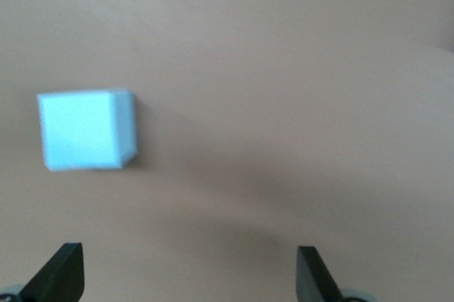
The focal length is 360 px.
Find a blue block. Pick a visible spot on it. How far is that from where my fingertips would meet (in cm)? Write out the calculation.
Where the fingertips would meet: pixel (193, 252), depth ≈ 16.4 cm
Blue block: pixel (88, 126), depth ≈ 29.9 cm
Ahead = object depth - fingertip depth = 29.9 - 16.4 = 13.5 cm
Right of the fingertips ≈ -9.5 cm
Down from the fingertips ≈ -5.5 cm
Total distance = √(ahead² + right² + down²) = √(13.5² + (-9.5)² + (-5.5)²) = 17.4 cm
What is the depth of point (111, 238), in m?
0.366
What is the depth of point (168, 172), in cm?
35.8
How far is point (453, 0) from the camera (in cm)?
33.7
